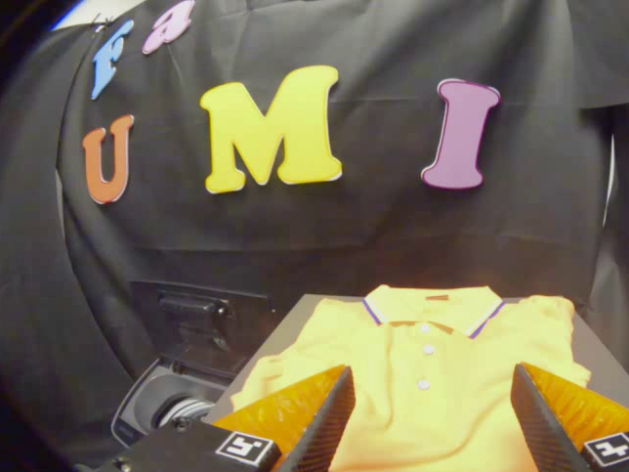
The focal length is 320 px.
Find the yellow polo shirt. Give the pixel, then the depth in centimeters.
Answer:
(421, 400), 17.1 centimeters

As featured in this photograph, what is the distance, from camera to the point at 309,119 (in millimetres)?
666

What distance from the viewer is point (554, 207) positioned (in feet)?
1.694

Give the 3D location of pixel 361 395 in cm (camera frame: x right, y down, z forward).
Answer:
(2.2, 12.2, 18.7)

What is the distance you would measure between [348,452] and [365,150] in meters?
0.633

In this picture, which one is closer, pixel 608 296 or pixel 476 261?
pixel 608 296

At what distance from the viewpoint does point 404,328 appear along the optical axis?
10.25 inches

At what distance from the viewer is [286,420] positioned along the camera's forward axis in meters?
0.096

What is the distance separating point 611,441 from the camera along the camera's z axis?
3.7 centimetres

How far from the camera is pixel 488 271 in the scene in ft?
2.136

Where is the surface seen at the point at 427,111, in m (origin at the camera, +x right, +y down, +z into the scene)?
(0.217, -0.308, 0.593)

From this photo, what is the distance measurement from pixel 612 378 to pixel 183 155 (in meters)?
0.977

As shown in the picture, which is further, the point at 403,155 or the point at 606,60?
the point at 403,155

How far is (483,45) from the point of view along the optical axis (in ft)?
1.650

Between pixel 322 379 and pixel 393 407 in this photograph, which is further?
pixel 393 407

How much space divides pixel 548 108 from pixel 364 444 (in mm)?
724

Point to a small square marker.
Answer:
(242, 448)

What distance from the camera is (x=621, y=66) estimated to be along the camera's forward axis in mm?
260

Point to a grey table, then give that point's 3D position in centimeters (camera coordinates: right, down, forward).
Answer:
(621,379), at (23.8, 14.5, 13.8)

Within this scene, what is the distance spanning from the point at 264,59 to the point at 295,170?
343mm

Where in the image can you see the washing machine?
(172, 400)
